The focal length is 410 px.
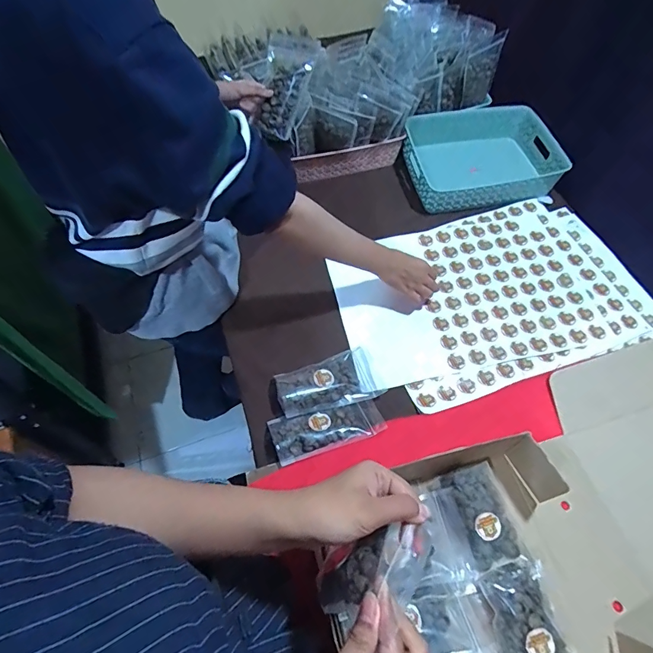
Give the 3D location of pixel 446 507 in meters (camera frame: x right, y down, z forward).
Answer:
(0.153, 0.232, 0.525)

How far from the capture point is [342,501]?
0.335 meters

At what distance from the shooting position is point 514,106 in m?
0.963

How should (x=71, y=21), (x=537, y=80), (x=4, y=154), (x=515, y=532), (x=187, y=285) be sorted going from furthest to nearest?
1. (x=537, y=80)
2. (x=4, y=154)
3. (x=187, y=285)
4. (x=515, y=532)
5. (x=71, y=21)

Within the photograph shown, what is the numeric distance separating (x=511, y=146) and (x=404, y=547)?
96.4cm

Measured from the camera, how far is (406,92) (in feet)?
2.822

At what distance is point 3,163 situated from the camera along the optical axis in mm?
794

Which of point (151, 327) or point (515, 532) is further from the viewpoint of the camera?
point (151, 327)

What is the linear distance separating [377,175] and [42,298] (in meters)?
0.924

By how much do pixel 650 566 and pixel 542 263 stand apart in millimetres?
528

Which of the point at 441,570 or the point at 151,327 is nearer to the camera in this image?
the point at 441,570

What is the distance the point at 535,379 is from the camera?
2.241 ft

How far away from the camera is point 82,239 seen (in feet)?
1.947

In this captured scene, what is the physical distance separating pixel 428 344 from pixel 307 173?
1.532 ft

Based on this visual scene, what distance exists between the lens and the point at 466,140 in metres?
0.992

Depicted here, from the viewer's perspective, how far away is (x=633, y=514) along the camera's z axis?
59.1cm

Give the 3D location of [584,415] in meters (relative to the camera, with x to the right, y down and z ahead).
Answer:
(0.413, 0.143, 0.657)

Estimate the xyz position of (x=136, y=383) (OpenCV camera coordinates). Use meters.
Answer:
(-0.721, 0.217, 1.558)

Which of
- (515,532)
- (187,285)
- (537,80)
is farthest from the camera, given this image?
(537,80)

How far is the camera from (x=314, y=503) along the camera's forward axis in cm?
33.7

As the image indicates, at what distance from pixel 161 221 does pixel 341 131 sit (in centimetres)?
47.9

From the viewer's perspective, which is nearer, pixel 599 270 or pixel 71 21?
pixel 71 21

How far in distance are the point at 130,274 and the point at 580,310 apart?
0.794 m
